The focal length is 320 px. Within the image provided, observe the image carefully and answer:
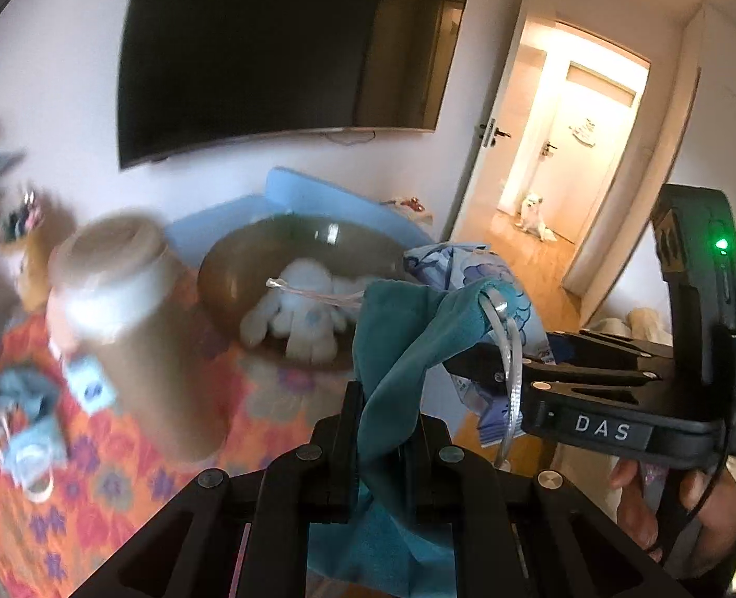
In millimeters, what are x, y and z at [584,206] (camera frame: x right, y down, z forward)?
(2331, -1025, 2808)

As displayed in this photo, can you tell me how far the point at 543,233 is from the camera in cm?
295.7

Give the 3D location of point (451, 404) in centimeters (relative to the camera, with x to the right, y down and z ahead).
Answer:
(9.0, 11.5, 33.1)

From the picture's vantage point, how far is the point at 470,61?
1.047 m

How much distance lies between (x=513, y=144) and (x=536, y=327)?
215.8cm

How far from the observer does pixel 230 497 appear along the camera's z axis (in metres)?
0.062

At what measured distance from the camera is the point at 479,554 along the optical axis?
43mm

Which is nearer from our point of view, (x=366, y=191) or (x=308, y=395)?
(x=308, y=395)

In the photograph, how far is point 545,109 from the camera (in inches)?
93.51

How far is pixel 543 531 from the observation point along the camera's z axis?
0.160ft

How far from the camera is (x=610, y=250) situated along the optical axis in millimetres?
1855

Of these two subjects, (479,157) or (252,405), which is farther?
(479,157)

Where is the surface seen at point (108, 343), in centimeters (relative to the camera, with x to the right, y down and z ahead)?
(-12.9, 2.1, 12.0)

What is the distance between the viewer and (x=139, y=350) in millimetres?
133

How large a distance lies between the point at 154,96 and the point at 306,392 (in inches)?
16.66

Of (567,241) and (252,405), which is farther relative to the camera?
(567,241)

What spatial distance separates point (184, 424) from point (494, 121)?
5.666 feet

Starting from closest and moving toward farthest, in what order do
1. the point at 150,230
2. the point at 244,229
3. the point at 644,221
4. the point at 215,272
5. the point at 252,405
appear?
the point at 150,230, the point at 252,405, the point at 215,272, the point at 244,229, the point at 644,221

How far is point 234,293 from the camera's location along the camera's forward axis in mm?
330

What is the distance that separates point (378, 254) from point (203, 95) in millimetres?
354

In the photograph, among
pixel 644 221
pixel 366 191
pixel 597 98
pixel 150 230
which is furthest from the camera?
pixel 597 98

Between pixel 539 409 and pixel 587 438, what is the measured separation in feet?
0.072

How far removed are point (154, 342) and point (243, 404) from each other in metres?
0.160
